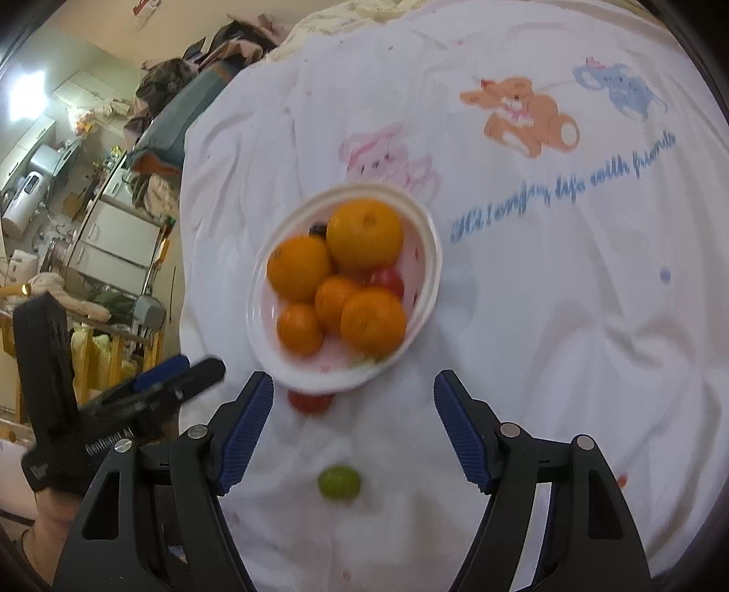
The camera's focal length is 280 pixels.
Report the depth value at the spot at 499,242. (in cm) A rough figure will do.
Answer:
About 18cm.
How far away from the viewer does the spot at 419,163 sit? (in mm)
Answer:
Close to 243mm.
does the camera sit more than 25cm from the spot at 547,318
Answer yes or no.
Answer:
No.
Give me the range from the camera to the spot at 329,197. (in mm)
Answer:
About 274mm.
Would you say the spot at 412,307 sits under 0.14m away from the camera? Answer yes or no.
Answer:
No.
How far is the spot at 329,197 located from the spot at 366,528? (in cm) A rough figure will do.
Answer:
Approximately 30cm.
